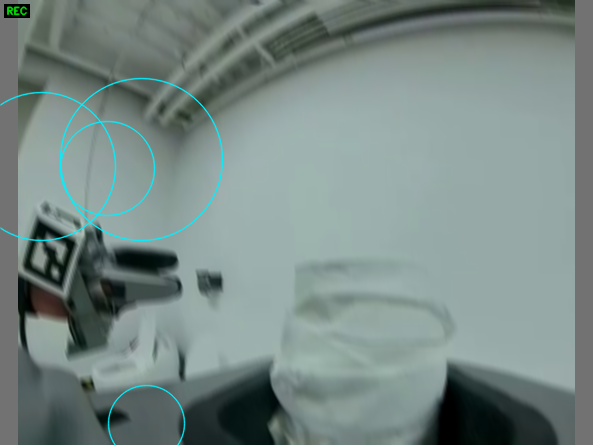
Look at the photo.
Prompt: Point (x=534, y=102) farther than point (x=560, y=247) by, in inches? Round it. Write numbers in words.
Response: five inches

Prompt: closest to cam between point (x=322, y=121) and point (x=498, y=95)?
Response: point (x=498, y=95)

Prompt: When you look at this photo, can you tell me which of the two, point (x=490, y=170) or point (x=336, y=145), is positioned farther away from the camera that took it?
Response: point (x=336, y=145)

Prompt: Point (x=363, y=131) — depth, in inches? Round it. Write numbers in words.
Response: thirty-nine inches

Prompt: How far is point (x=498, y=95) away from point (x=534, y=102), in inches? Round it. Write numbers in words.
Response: seven inches

